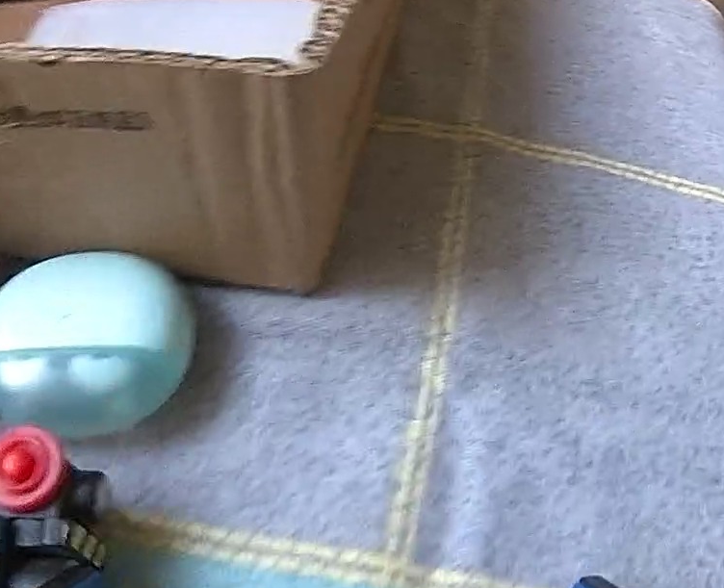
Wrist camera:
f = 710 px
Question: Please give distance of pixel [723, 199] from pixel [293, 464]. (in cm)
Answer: approximately 18.0 centimetres

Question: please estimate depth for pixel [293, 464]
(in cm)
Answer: approximately 16.8 centimetres

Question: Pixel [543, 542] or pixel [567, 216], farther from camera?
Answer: pixel [567, 216]

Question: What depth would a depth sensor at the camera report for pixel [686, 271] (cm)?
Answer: approximately 21.2 centimetres

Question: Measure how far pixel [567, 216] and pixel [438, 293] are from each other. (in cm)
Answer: approximately 5.6 centimetres

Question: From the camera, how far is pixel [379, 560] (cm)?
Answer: approximately 15.4 centimetres

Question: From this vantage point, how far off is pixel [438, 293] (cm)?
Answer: approximately 20.0 centimetres

